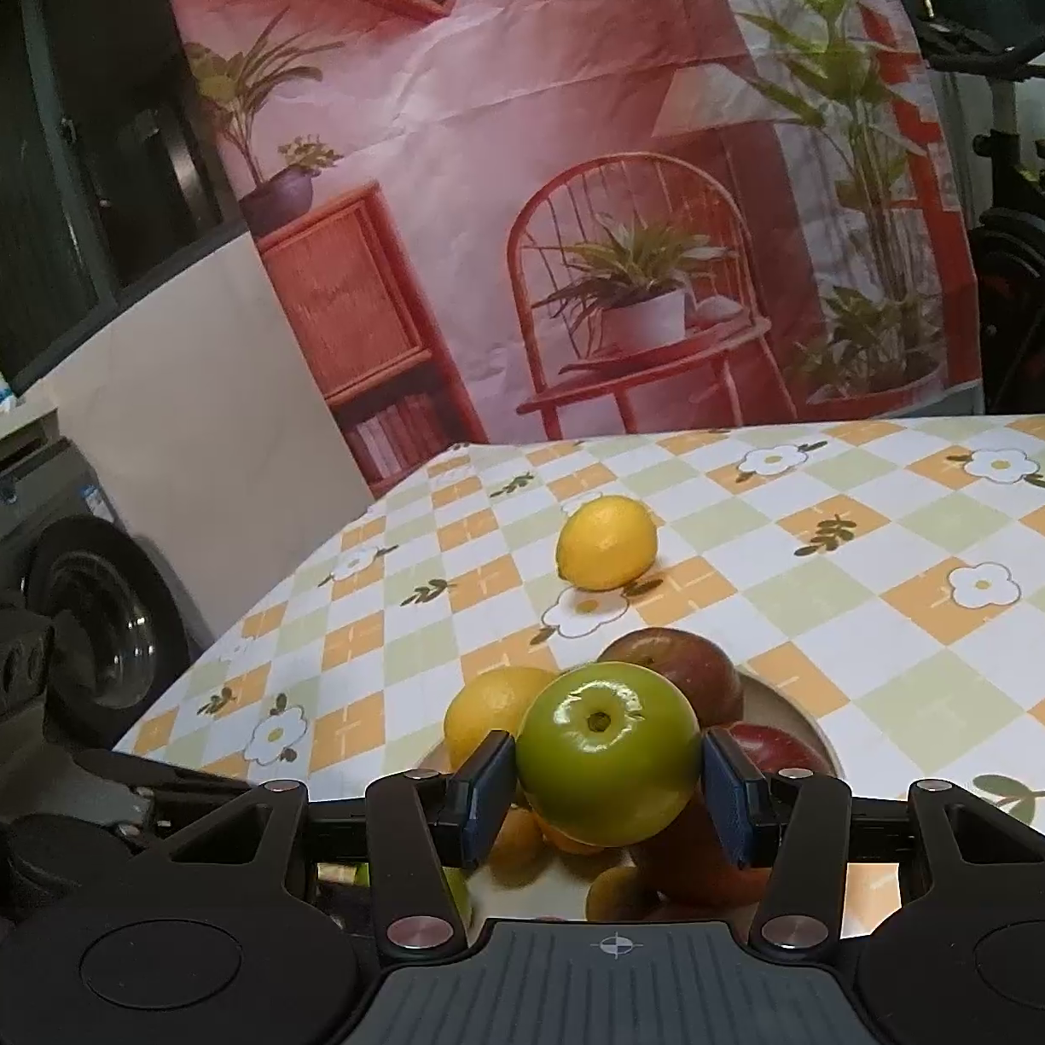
To touch the lemon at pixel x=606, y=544, would the camera have to travel farther than the green apple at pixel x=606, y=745 is from it? yes
To drag a selection box from the center of the lemon to the center of the green apple in top-origin pixel coordinates, would the y displacement be positive or negative? positive
Suppose you list the objects from nearest to farthest relative to the camera. Is the lemon listed later than the green apple? yes
